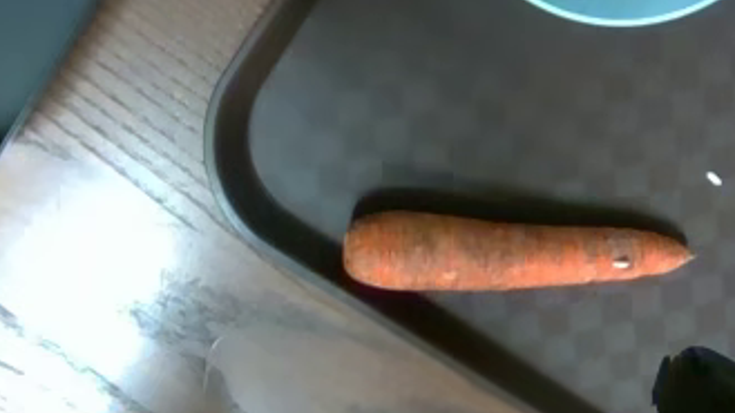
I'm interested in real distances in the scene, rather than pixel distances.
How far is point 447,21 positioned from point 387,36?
0.075ft

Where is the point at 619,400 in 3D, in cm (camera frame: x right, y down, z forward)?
(10.2, 7.8, 31.2)

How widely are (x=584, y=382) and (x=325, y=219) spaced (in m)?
0.126

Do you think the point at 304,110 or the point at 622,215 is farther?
the point at 622,215

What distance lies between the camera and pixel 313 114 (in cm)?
26.7

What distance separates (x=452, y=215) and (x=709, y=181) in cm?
10.5

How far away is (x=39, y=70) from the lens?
251 mm

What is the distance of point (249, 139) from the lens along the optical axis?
26.7 centimetres

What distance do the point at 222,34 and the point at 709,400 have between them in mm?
209

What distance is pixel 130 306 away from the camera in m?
0.282

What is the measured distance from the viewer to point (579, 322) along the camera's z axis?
300 mm

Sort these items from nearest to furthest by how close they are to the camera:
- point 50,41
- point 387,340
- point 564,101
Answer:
1. point 50,41
2. point 564,101
3. point 387,340

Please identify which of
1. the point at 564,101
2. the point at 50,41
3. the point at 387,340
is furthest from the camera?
the point at 387,340

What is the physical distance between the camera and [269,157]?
0.884 feet

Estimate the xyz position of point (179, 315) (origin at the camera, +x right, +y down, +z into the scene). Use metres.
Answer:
(-0.074, 0.042, 0.285)

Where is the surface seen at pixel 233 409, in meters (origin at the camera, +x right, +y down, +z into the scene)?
(-0.055, 0.081, 0.298)

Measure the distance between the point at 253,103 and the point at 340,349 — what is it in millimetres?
104

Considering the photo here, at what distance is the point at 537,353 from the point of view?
302mm

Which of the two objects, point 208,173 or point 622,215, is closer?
point 208,173

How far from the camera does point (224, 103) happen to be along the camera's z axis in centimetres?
26.2

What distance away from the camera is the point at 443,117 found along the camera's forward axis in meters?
0.272

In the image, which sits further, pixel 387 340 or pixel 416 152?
pixel 387 340

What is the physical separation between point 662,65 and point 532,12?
0.054 metres
